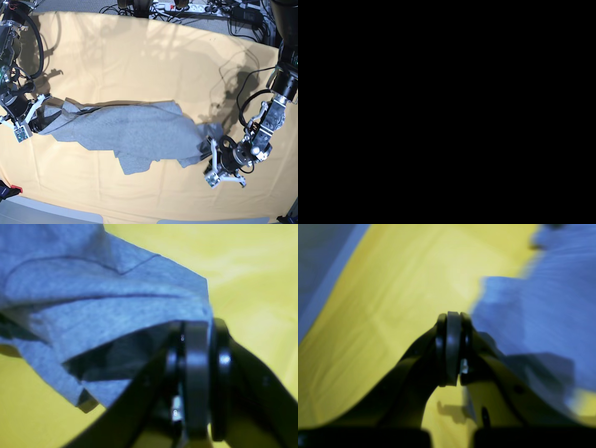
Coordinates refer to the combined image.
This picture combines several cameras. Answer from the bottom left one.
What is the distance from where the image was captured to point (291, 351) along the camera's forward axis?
26.1 cm

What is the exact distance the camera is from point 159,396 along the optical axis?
80mm

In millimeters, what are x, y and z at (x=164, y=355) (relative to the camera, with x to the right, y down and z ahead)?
(6, 7, 97)

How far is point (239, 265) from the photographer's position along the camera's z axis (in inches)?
10.97

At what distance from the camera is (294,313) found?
0.272 metres

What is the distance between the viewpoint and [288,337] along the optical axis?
0.866ft

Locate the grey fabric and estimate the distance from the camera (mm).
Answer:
(39,292), 156 mm

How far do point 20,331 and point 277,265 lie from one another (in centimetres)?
23.7

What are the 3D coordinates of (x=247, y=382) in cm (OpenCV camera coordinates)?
(2.8, 1.3, 7.8)

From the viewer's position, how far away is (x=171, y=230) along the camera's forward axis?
279mm

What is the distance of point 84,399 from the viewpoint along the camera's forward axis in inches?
8.65

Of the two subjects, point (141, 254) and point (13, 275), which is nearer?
point (13, 275)

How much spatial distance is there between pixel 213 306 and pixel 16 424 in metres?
0.181

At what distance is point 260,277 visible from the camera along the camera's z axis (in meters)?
0.278

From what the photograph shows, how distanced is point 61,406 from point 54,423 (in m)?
0.013

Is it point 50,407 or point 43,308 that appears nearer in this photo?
point 43,308

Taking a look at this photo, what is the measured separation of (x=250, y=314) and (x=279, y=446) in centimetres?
22.4

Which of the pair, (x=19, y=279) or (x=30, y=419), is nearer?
(x=19, y=279)
